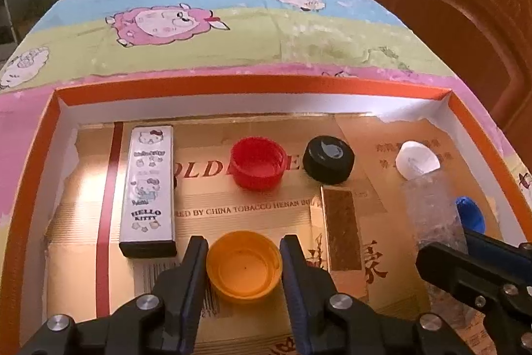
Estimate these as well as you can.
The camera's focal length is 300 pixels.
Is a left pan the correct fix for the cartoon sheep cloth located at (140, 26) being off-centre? yes
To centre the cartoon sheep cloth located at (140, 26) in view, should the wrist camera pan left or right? left
